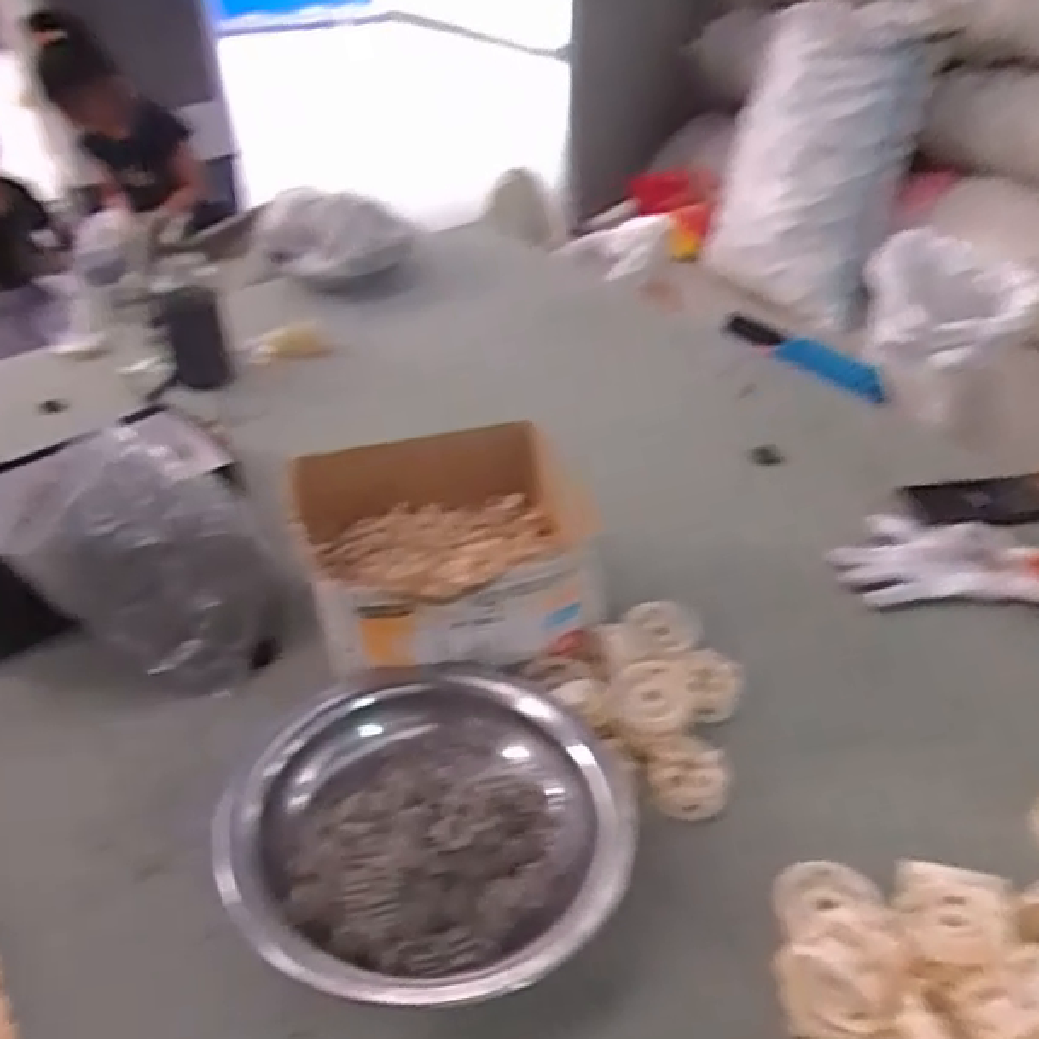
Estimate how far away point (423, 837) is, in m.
0.726
